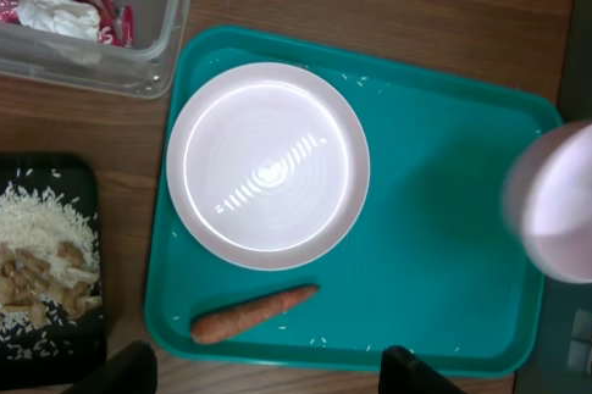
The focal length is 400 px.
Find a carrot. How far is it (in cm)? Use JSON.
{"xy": [221, 325], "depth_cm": 35.7}
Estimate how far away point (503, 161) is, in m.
0.426
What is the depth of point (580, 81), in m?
0.416
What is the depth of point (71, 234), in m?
0.342
